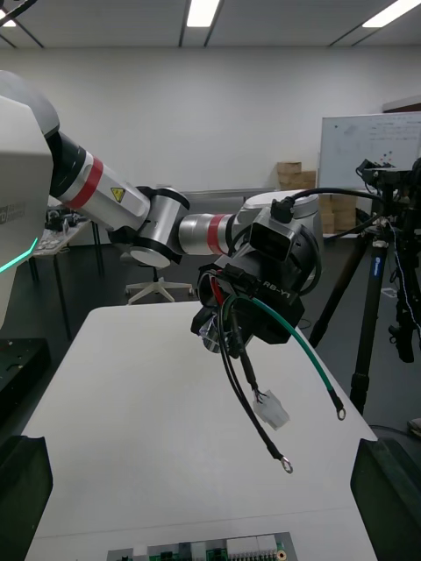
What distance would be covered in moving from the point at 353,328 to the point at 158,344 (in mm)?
2108

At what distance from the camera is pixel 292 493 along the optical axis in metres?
0.565

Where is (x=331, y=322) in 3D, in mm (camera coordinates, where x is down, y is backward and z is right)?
(332, -2803, 1021)

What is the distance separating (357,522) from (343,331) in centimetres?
229.8

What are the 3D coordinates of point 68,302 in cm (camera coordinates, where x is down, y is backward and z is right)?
(20.1, -322.5, -128.2)

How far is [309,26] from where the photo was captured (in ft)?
13.555

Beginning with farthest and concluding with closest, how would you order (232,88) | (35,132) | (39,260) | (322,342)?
(232,88) > (39,260) > (322,342) > (35,132)

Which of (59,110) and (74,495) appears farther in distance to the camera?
(59,110)

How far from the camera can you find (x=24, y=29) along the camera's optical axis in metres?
3.931

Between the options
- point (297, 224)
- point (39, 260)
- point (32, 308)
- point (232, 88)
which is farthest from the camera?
point (232, 88)

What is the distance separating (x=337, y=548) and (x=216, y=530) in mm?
173

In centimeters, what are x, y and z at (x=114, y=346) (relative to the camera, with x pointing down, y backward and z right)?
(19.8, -104.4, -27.6)

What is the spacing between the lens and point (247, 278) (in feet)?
1.165

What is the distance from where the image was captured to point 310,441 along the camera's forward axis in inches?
26.39

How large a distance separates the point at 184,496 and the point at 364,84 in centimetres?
587.7

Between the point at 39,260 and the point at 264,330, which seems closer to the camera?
the point at 264,330

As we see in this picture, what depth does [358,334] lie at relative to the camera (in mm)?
2605

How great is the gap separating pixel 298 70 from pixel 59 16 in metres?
3.085

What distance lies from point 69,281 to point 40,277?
40.7cm

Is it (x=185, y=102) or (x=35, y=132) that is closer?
(x=35, y=132)

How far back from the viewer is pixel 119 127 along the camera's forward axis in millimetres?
4761

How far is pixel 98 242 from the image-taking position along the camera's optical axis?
417.1 centimetres

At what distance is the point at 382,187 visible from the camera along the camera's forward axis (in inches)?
41.35
